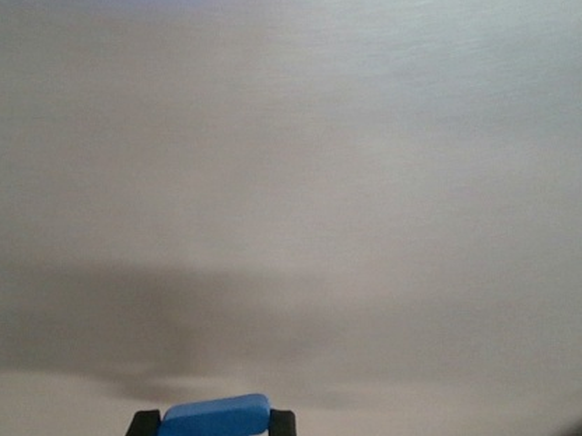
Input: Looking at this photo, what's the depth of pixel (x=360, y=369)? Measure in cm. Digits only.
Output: 21.3
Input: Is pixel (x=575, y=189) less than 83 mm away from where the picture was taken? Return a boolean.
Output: False
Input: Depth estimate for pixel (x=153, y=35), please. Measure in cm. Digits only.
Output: 16.2
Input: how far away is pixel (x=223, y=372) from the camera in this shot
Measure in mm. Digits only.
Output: 205
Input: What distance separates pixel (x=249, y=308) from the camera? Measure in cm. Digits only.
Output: 19.7
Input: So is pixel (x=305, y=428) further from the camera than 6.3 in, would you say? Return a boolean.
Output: True
